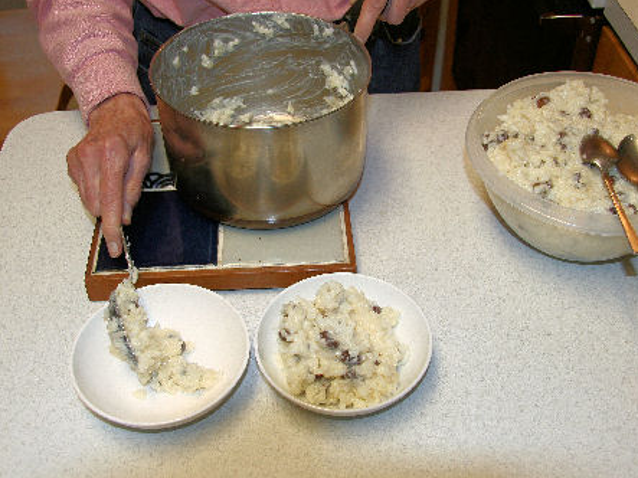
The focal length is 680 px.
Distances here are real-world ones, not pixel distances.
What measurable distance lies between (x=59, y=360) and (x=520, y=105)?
0.73m

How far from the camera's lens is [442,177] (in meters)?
1.08

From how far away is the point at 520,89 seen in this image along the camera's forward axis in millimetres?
1046

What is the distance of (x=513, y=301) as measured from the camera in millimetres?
898

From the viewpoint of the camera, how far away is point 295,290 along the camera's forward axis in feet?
2.78

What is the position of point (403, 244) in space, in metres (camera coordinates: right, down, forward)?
(0.12, 0.01, 0.98)

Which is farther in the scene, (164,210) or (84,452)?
(164,210)

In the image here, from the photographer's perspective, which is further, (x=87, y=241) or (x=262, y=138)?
(x=87, y=241)

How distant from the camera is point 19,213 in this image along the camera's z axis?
3.39ft

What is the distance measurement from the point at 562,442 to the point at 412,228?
373 mm

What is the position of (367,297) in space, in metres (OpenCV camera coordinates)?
(0.06, 0.07, 0.86)

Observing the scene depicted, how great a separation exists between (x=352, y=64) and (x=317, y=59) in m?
0.07

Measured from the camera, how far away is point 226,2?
4.01 ft

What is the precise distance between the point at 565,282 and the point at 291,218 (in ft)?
1.26

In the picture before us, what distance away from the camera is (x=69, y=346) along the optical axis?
86cm

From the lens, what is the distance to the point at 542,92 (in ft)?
3.45

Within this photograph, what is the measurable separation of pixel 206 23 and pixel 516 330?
0.62 metres

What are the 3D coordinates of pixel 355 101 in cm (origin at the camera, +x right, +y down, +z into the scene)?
(5, -17, 86)

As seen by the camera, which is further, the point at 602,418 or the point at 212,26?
the point at 212,26

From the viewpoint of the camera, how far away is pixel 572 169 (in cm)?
91

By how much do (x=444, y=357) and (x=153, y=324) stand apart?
1.19 ft
